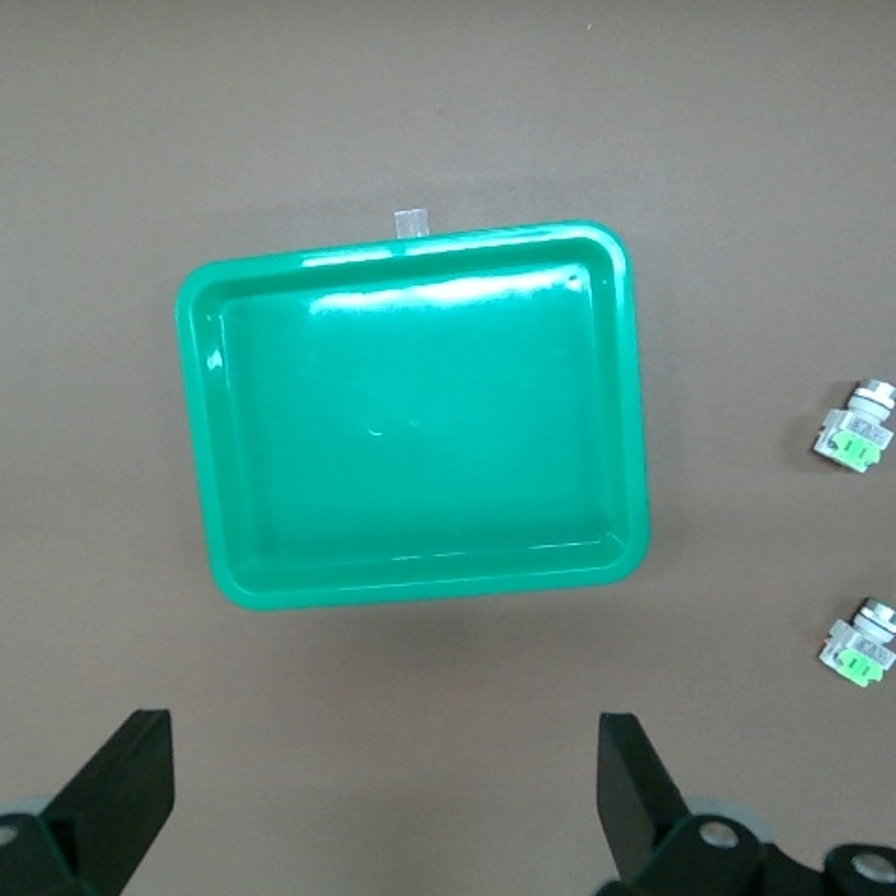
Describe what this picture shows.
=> An empty green tray sits on a grey-brown surface with two small white and green parts to its right and black gripper fingers at the bottom.
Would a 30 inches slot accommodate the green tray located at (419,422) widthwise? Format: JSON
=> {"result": true}
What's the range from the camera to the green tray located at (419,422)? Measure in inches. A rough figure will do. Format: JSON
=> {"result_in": 22}
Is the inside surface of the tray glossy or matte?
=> Glossy, with bright reflections
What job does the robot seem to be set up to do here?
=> Putting small parts into a tray
